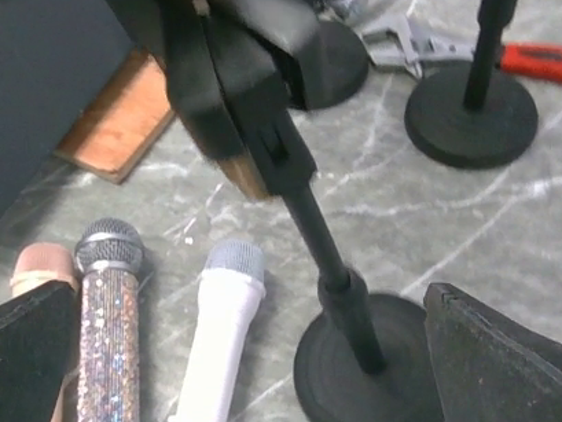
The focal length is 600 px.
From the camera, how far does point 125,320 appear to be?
0.415 meters

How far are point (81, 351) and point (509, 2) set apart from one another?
0.376 metres

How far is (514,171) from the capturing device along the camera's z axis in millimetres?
490

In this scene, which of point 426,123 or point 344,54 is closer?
point 426,123

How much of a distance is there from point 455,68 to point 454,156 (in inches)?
3.74

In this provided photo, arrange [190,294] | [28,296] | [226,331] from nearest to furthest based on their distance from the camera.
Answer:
[28,296] < [226,331] < [190,294]

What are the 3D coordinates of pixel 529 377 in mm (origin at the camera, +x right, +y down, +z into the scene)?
(37, 25, 88)

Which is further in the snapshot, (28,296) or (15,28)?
(15,28)

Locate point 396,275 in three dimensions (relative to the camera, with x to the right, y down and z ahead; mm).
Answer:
(87, 49, 451)

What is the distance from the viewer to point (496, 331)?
105 mm

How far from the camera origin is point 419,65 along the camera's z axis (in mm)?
548

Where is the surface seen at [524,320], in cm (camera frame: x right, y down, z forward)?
(17.2, 7.8, 42.3)

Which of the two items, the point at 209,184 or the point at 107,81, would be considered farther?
the point at 107,81

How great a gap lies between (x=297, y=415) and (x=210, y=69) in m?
0.316

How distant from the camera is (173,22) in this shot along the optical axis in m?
0.146

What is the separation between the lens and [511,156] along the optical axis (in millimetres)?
487

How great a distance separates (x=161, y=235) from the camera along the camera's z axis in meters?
0.491

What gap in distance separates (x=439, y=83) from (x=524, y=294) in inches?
7.89

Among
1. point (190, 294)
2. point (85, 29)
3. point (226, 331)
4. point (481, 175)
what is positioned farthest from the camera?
point (85, 29)

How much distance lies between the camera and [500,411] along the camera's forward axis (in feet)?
0.326

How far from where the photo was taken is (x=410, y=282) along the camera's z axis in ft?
1.468

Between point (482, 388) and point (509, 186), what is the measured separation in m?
0.407
